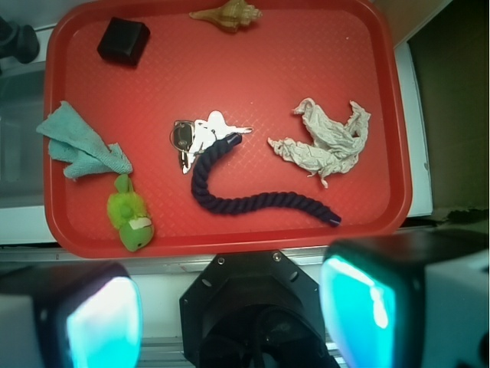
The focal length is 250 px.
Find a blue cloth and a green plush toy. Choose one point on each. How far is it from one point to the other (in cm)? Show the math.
Blue cloth: at (81, 146), depth ≈ 25.4 cm
Green plush toy: at (129, 215), depth ≈ 25.1 cm
Gap in the image plane ≈ 8.7 cm
Depth gap = 25.4 − 25.1 = 0.3 cm
Total distance = √(gap in the image plane² + depth gap²) = √(8.7² + 0.3²) = 8.7 cm
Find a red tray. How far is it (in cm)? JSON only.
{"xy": [230, 76], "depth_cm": 28.1}
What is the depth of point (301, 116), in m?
0.279
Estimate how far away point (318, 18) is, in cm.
28.6
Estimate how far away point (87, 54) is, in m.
0.279
